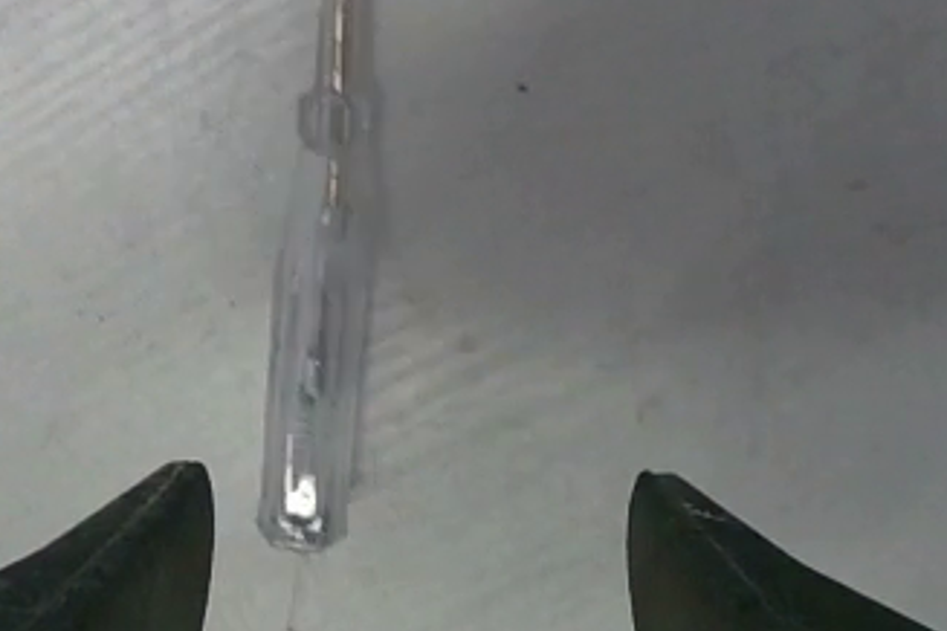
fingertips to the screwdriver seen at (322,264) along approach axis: 4 centimetres.
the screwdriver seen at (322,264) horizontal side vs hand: Left.
